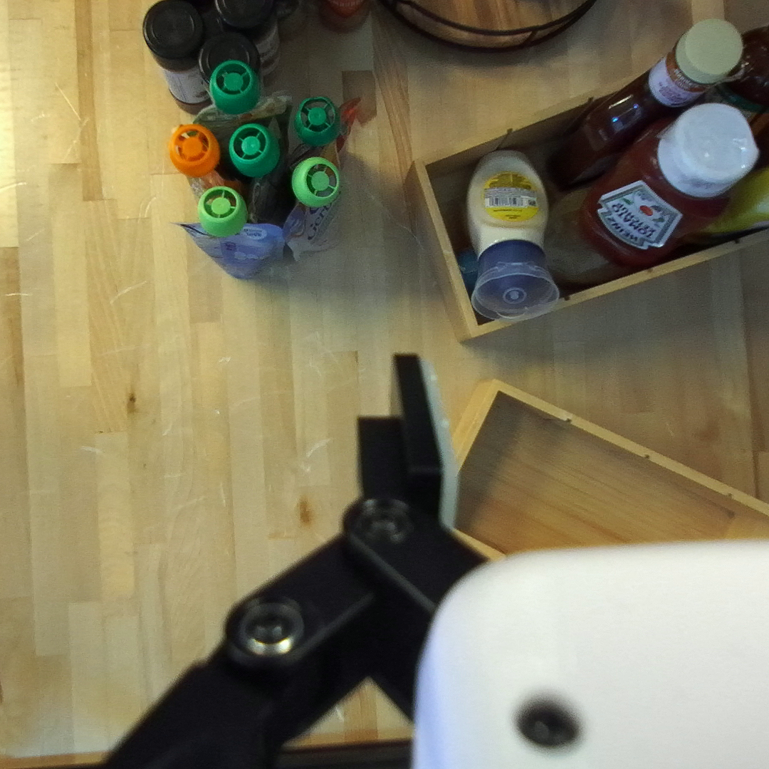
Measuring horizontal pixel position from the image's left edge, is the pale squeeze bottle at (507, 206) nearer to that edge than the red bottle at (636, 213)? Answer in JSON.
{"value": "yes"}
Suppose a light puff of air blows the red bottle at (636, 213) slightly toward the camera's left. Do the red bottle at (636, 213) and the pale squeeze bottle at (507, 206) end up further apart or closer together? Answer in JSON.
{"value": "closer together"}
